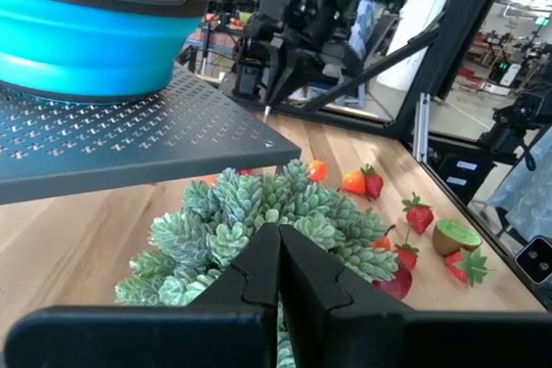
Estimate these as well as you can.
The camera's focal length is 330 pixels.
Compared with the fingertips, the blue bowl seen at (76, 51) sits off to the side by 11.5 centimetres to the left.
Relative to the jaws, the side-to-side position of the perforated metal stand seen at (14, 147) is 13.5 centimetres to the left.
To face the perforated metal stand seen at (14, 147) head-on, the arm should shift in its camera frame up.
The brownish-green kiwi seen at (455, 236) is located 39.5 centimetres from the end effector's fingertips.
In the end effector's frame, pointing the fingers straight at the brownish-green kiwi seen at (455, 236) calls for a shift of 25.1 centimetres to the right and 14.2 centimetres down.
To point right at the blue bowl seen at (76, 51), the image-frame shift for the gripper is up.
